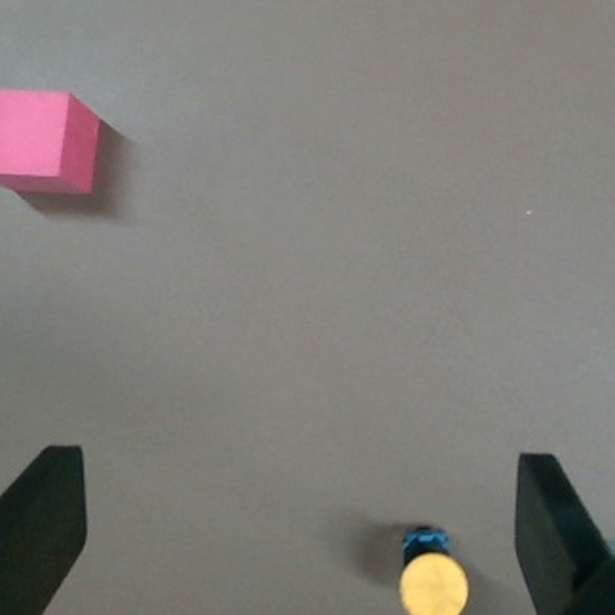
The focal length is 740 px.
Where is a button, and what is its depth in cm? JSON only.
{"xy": [431, 587], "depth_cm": 41.7}
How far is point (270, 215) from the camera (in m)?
0.53
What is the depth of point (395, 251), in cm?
52.6
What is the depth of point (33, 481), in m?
0.13
